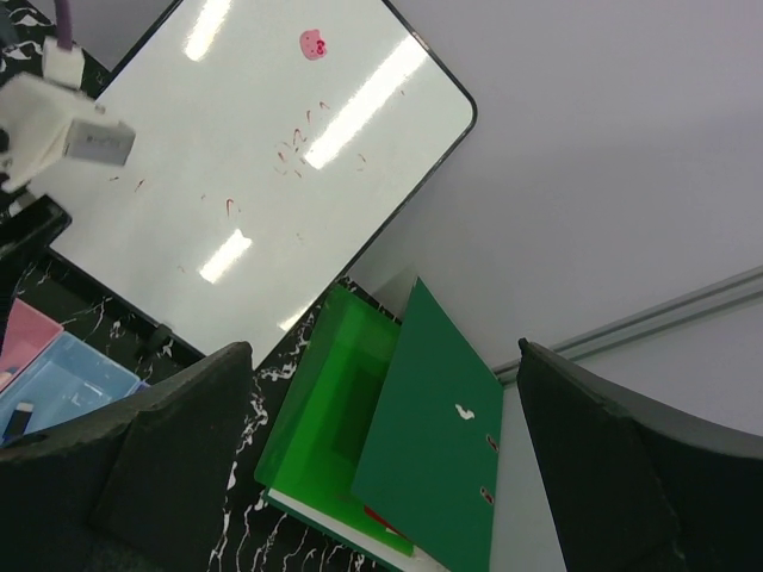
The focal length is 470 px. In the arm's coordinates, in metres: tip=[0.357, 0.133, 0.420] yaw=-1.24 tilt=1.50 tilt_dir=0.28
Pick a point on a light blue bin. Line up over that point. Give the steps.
Light blue bin: at (73, 380)
Going straight down, the gripper lands at: (86, 519)
Offset right in the image ~ -0.051 m
Offset up in the image ~ 0.113 m
Image right, in the arm's axes = (cos(yaw), sin(yaw)) = (cos(-1.24), sin(-1.24)) = (0.325, -0.946)
Image up, in the arm's axes = (-sin(yaw), cos(yaw)) = (0.946, 0.325)
Move = offset right * image right + offset up * image up = -0.051 * (0.325, -0.946) + 0.113 * (0.946, 0.325) = (0.090, 0.085) m
Goal = tip + move = (0.357, 0.133) + (0.090, 0.085) = (0.447, 0.218) m
Distance to move = sqrt(0.090**2 + 0.085**2) = 0.124 m
Already lined up (within 0.02 m)? 0.124 >= 0.02, so no
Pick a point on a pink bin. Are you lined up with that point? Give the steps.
Pink bin: at (30, 333)
Going straight down, the gripper lands at: (86, 519)
Offset right in the image ~ -0.098 m
Offset up in the image ~ 0.133 m
Image right, in the arm's axes = (cos(yaw), sin(yaw)) = (cos(-1.24), sin(-1.24)) = (0.325, -0.946)
Image up, in the arm's axes = (-sin(yaw), cos(yaw)) = (0.946, 0.325)
Move = offset right * image right + offset up * image up = -0.098 * (0.325, -0.946) + 0.133 * (0.946, 0.325) = (0.094, 0.136) m
Goal = tip + move = (0.357, 0.133) + (0.094, 0.136) = (0.451, 0.269) m
Distance to move = sqrt(0.094**2 + 0.136**2) = 0.165 m
Lined up (within 0.02 m)? 0.165 >= 0.02, so no
